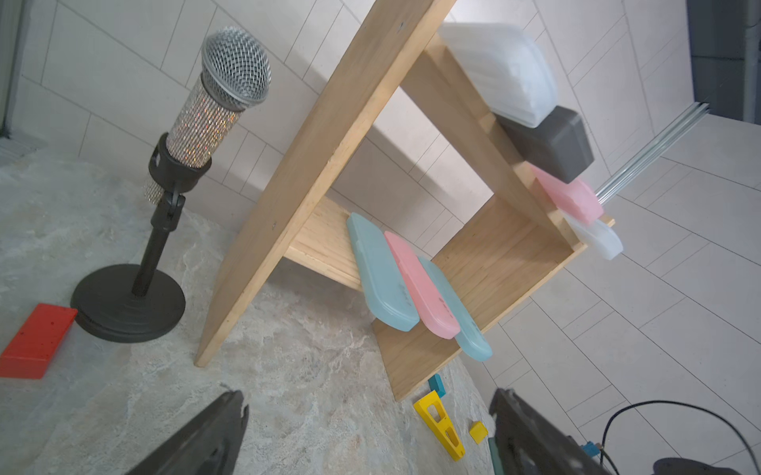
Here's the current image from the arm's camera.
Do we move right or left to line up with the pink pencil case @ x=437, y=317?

right

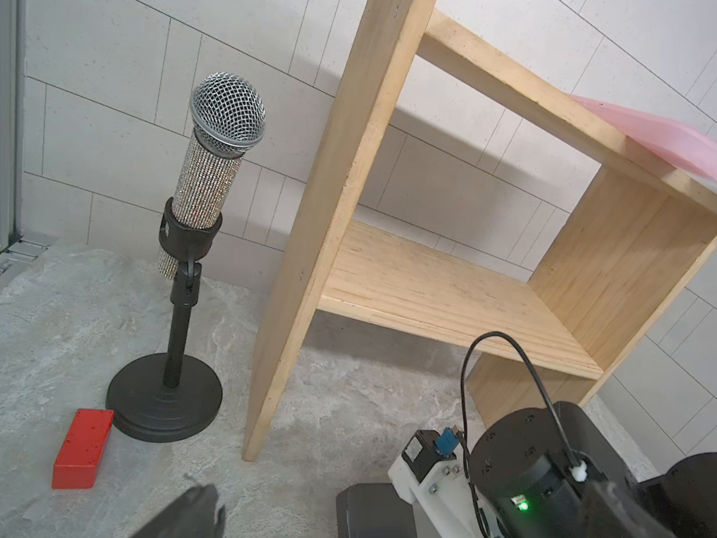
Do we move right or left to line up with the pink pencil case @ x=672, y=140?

right

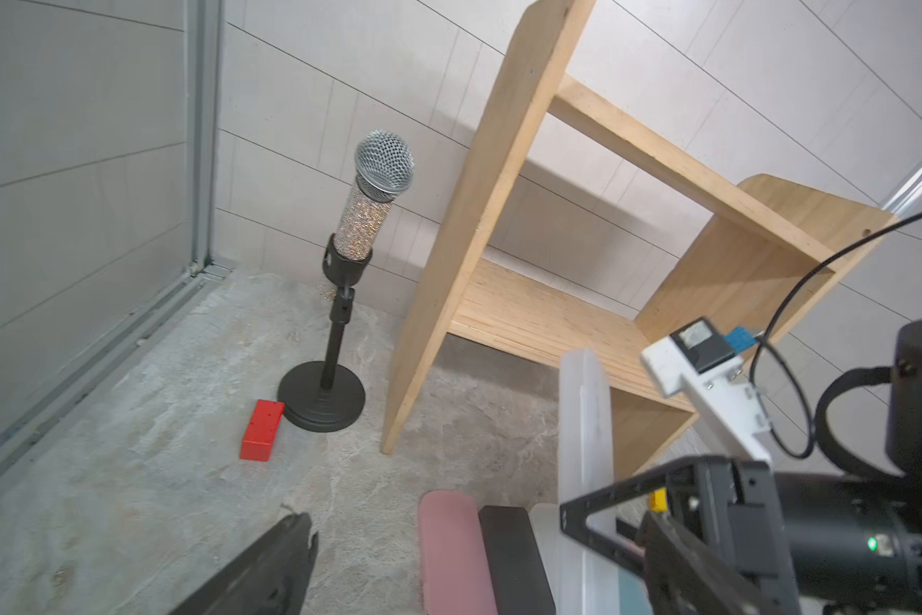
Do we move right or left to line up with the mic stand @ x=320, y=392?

left

